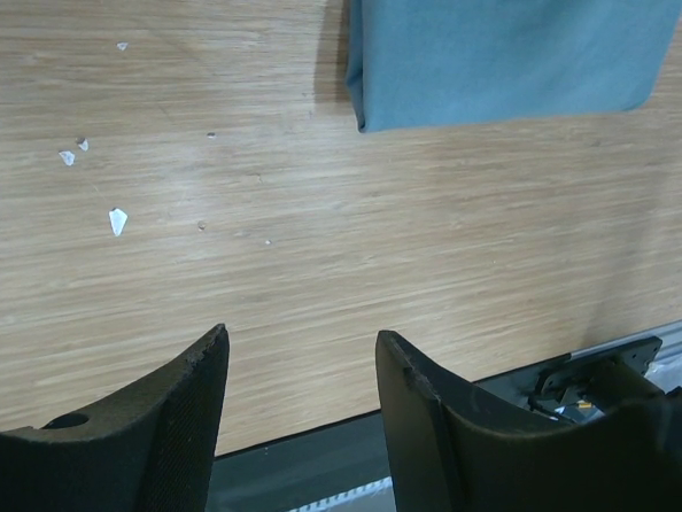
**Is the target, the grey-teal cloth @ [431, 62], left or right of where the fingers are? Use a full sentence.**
With respect to the fingers, the grey-teal cloth @ [431, 62] is located on the right.

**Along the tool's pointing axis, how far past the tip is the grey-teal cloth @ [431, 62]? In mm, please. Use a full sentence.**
In the pointing direction, the distance still to close between the jaws and the grey-teal cloth @ [431, 62] is 164 mm.

